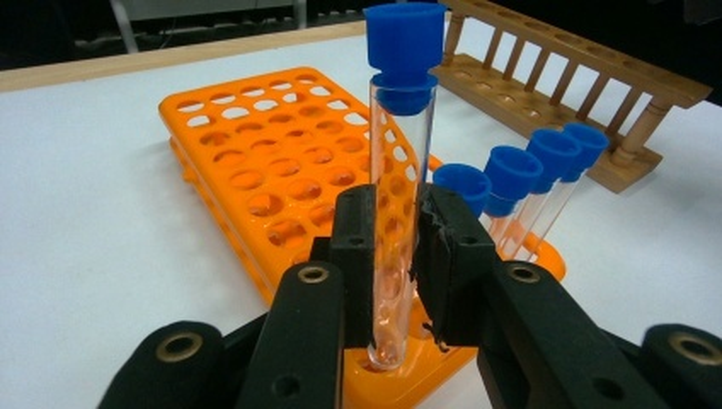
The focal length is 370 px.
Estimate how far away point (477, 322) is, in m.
0.08
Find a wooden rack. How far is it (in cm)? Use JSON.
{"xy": [508, 97], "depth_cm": 37.7}
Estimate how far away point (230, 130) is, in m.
0.23
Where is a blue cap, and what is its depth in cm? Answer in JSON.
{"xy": [457, 176], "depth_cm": 9.3}
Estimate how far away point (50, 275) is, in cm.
20.0
